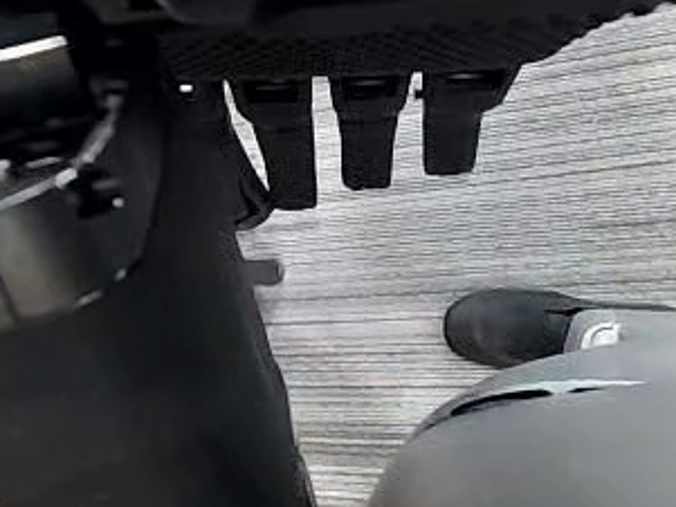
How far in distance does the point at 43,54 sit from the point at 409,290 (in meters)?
0.542

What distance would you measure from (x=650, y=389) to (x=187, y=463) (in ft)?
0.252

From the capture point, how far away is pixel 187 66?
0.069 meters

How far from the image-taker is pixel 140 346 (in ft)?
0.200

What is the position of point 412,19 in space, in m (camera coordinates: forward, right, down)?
(0.063, 0.007, -0.022)

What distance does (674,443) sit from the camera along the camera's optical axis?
0.308ft

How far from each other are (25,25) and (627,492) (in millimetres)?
82

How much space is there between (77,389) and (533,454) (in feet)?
0.201

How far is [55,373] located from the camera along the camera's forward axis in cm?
5.9

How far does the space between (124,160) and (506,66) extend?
4.4 cm

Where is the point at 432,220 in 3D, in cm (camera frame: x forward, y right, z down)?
(58.5, 7.8, -2.9)

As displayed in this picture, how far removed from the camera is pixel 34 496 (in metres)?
0.067

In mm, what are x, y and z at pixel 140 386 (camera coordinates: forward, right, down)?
(62, -19, 12)

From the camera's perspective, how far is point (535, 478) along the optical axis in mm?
89

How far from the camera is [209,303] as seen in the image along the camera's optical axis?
0.220 feet

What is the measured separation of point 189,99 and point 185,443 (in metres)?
0.035

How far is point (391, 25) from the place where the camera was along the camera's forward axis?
6.5 cm

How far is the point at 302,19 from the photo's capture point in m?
0.061
